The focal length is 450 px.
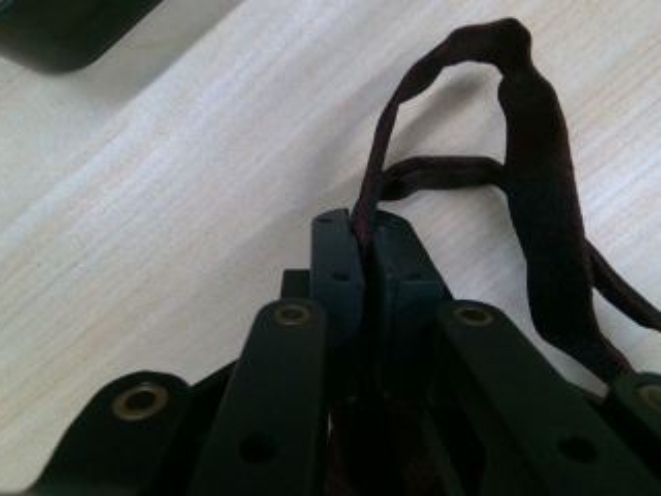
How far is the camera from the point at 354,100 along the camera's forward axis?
113 millimetres

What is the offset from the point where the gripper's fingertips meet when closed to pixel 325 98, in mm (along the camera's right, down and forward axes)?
(-10, -40, 2)

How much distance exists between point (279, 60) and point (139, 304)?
2.88 inches

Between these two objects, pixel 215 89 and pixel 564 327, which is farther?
pixel 215 89

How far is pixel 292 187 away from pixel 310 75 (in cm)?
2.9

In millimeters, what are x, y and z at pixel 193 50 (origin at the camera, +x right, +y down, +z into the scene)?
(-35, -51, 115)

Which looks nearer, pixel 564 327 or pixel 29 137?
pixel 564 327

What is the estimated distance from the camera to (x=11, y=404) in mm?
121

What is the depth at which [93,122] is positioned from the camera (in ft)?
0.383

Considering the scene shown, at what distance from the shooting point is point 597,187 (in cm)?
11.1

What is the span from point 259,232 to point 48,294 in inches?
2.36

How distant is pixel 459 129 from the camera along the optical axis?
112mm

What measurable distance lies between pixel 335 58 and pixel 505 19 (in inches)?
1.60

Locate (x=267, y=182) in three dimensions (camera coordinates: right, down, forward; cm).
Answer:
(-1.6, -1.7, 11.5)

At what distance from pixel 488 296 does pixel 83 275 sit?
10.6 centimetres

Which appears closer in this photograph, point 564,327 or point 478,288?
point 564,327

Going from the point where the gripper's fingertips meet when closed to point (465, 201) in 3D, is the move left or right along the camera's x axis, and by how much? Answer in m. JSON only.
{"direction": "right", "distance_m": 0.025}

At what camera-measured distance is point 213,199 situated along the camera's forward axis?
11.6 cm

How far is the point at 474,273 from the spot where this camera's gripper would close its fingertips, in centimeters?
2.8

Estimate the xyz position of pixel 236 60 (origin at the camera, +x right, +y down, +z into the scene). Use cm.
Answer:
(-2.4, -4.8, 11.4)

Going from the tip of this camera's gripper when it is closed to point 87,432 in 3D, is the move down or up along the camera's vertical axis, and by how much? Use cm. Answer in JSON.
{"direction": "down", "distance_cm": 2.0}

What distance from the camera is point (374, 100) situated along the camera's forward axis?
11.3 cm

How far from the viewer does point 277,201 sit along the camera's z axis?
115mm

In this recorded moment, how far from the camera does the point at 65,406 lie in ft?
0.394
